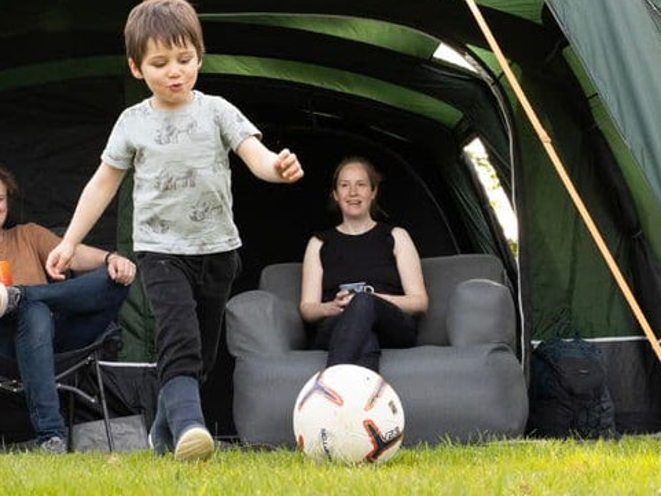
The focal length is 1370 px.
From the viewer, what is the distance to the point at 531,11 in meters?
6.01

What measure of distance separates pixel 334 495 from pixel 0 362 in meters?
3.36

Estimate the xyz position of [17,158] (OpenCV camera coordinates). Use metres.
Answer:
(-1.62, -0.46, 7.00)

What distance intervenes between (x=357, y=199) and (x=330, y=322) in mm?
534

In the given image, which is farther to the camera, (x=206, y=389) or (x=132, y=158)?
(x=206, y=389)

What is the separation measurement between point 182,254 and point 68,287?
1.49 metres

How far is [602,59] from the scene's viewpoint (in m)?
5.11

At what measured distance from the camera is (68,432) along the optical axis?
548 centimetres

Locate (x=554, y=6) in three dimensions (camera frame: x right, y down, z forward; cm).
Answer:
(83, -90, 520)

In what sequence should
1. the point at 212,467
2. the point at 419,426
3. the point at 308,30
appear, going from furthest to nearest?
the point at 308,30 > the point at 419,426 > the point at 212,467

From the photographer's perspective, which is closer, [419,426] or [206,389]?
[419,426]

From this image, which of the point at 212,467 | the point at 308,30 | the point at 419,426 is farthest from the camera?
the point at 308,30

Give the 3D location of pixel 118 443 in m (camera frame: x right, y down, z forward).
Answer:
(-0.95, 0.88, 6.16)

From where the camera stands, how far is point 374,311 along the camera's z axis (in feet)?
16.8

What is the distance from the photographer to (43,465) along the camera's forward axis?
12.0 ft

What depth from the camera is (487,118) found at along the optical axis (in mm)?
6698

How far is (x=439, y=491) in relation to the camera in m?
2.71

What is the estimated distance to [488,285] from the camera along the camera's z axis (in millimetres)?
5524

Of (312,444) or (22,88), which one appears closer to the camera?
(312,444)

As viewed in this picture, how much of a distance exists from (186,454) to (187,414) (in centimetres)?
16

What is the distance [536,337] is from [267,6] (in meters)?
1.98

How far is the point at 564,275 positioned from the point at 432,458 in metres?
2.78

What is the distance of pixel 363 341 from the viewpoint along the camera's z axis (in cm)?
502
